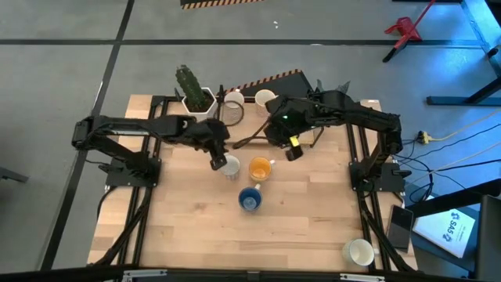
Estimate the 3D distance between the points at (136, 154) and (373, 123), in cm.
77.4
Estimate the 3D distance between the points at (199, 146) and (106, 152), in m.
0.295
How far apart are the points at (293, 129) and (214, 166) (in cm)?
28.8
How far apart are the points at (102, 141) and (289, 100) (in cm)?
56.6
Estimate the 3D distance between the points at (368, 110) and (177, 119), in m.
0.499
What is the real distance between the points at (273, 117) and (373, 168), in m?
0.444
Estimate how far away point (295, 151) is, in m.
0.698
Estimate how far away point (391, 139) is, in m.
0.650
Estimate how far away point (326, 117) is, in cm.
55.9
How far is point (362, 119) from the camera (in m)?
0.587
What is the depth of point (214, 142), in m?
0.790
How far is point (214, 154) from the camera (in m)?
0.811
